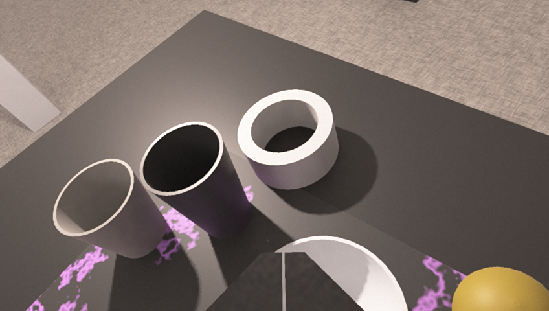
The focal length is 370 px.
What is the depth value of the cup at x=188, y=166, in cm? Format: JSON
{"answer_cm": 37.4}

Length of the straight line joining the cup at x=188, y=166 and the spot at x=27, y=199, in cm? Format: JSON
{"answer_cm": 29.7}

i need the depth for the spot at x=257, y=127
In cm, please. Format: JSON
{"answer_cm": 42.6}

